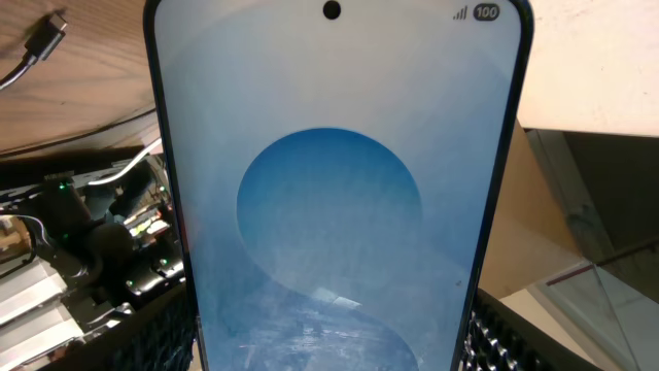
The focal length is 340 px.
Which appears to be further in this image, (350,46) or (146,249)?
(146,249)

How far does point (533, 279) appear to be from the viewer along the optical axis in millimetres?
925

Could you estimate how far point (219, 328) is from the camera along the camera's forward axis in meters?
0.09

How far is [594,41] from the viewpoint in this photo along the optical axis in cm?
50.1

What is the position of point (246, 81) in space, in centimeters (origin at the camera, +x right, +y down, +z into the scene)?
(-1.7, -2.1, 6.8)

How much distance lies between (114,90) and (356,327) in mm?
358

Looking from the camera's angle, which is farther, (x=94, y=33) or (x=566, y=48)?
(x=566, y=48)

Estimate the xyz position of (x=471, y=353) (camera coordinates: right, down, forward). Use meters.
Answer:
(0.037, 0.044, 0.087)

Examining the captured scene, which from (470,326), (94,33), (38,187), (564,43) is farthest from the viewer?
(564,43)

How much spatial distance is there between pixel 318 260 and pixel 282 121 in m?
0.03

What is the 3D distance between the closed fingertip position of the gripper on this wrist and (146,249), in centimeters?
40.2

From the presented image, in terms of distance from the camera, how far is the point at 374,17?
0.205 ft

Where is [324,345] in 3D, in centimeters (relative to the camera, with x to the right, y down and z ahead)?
(-0.2, 4.4, 9.1)

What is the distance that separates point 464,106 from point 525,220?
98.1 centimetres

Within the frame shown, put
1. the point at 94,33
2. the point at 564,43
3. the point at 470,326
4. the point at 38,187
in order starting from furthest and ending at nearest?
the point at 564,43 > the point at 38,187 > the point at 94,33 > the point at 470,326

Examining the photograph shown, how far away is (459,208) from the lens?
76mm

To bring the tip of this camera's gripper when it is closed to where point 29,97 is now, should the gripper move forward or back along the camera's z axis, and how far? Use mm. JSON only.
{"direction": "forward", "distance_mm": 172}

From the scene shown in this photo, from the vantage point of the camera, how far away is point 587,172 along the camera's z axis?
0.86 meters

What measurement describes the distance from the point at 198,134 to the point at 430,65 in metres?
0.05

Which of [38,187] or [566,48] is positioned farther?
[566,48]

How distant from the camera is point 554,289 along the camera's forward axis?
153.0 cm

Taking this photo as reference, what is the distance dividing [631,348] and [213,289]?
159.6 cm

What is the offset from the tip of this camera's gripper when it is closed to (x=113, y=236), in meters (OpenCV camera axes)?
(-0.275, 0.030, 0.325)

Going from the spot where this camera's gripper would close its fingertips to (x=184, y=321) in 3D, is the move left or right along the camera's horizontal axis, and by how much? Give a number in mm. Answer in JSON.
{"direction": "left", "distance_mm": 37}

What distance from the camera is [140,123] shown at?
18.72 inches

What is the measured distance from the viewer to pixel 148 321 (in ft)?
0.23
